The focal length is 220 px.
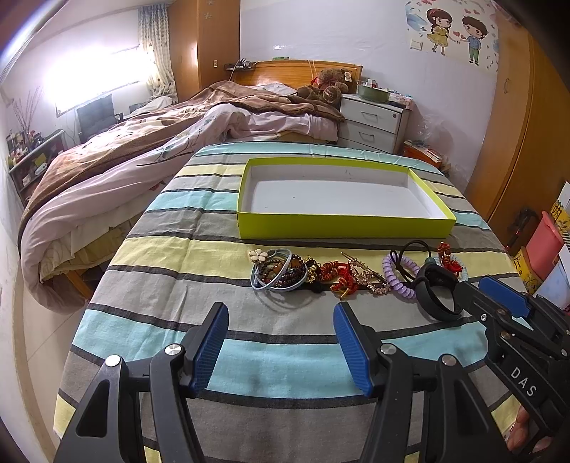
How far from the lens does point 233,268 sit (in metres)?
0.202

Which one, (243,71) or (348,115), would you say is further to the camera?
(243,71)

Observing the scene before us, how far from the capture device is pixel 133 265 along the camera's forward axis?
7.54 inches

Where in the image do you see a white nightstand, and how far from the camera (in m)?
(374, 120), 1.064 m

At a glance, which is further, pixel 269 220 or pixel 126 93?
pixel 126 93

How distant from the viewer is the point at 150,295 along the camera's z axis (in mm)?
171

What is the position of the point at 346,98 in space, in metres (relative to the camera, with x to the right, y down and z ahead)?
(0.390, -0.929, 1.073)

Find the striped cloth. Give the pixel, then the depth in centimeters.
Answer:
[170,284], 18.3 centimeters

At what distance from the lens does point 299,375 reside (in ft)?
0.442

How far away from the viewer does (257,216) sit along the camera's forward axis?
8.24 inches

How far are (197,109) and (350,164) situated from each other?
1.395 meters

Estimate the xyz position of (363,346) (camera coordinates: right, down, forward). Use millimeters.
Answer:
(33, 39, 79)

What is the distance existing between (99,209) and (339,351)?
641 mm

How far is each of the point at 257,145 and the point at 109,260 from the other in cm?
57.4

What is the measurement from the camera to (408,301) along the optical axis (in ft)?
0.588

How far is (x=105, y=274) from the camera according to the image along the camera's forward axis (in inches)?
7.25

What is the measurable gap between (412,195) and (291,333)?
1.013ft

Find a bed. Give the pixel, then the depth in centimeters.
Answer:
(141, 149), 62.5 centimeters

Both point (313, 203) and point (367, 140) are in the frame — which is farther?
point (367, 140)

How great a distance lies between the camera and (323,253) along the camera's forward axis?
22.0 cm

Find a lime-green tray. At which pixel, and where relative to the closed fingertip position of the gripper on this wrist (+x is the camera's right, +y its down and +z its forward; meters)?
(342, 225), offset (0.062, -0.059, 0.089)

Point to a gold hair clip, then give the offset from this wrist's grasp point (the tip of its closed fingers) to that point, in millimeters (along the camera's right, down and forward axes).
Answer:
(363,275), offset (75, -11, 62)
